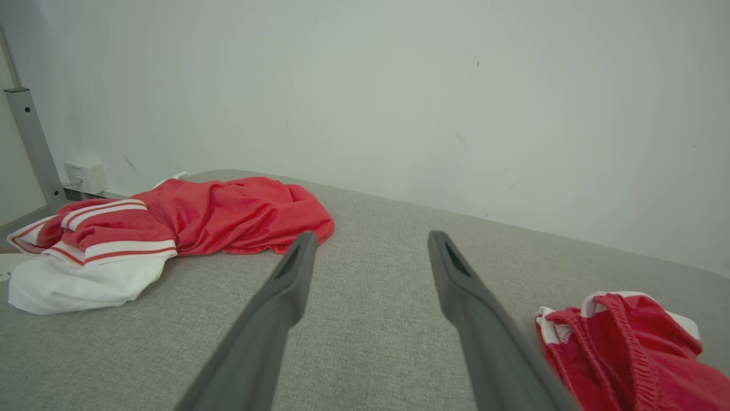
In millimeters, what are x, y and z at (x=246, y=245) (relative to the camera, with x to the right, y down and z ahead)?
(-112, 45, 274)

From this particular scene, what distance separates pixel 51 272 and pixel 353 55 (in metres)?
0.59

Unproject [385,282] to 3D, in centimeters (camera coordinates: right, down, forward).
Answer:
(2.2, 7.9, 26.7)

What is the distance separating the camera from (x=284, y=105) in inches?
26.29

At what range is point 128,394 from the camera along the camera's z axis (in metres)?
0.16

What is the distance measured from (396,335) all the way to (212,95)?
0.69 m

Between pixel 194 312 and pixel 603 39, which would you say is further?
pixel 603 39

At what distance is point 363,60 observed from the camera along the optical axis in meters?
0.61

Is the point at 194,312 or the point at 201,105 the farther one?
the point at 201,105

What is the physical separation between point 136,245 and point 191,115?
0.58 meters

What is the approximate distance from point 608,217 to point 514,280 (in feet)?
2.02

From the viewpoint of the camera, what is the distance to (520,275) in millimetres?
315

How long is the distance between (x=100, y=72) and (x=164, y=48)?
200mm

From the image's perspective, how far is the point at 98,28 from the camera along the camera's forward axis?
0.62 m

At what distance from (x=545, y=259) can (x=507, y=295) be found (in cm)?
12.9

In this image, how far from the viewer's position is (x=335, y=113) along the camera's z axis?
2.175 feet

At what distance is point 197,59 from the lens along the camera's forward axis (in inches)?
25.18

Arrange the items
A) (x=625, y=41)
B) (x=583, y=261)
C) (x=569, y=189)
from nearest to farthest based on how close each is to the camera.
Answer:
(x=583, y=261) → (x=625, y=41) → (x=569, y=189)

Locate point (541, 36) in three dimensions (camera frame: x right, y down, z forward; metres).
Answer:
(0.363, -0.330, 0.555)

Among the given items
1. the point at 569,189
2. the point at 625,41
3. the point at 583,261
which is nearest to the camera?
the point at 583,261

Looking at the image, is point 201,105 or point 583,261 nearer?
point 583,261

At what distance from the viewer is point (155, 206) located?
0.909 feet

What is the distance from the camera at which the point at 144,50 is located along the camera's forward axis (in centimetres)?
63.9
